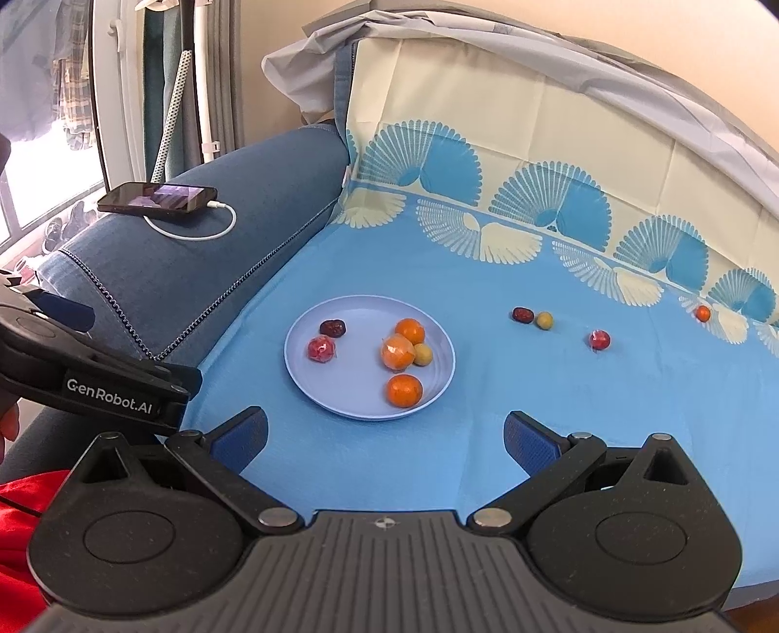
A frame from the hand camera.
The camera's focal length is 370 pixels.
To fit around the light blue plate, the fingers should spread 199 millimeters.
Side to side, the width of the large orange at (404,390) is about 38 millimeters.
The z-distance from the camera to the large orange at (404,390) is 376 millimeters.
The distance between the lens and the light blue plate is 404 millimeters.
